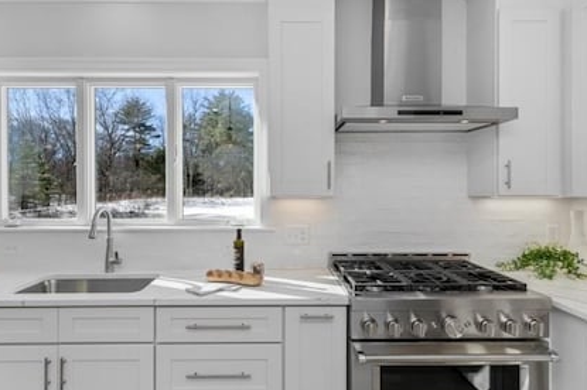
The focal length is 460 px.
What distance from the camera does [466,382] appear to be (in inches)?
86.8

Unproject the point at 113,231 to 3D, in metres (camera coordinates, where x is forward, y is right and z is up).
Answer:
(2.85, -1.13, -0.23)

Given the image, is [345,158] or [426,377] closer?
[426,377]

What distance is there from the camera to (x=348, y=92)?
114 inches

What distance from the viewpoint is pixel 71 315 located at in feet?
7.07

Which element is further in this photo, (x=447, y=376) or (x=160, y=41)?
(x=160, y=41)

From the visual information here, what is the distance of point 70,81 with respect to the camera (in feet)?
9.67

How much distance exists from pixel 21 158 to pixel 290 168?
1.83 meters

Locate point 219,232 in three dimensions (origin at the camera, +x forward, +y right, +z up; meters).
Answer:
(2.88, -0.46, -0.23)

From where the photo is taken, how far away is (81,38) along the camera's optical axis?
2.81 m

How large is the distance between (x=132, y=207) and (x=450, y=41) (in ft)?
7.59

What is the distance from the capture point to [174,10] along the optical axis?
2.83m

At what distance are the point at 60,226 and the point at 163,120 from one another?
3.12 ft

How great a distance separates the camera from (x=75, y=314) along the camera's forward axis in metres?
2.16

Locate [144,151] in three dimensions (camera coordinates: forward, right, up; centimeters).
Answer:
(301, -99, 29)

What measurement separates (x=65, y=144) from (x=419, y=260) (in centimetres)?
240

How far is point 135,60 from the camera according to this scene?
2812 mm

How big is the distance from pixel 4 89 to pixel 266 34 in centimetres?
176

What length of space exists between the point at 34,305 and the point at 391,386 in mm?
1708

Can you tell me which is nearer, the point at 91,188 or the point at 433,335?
the point at 433,335

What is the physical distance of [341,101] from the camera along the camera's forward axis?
9.51ft
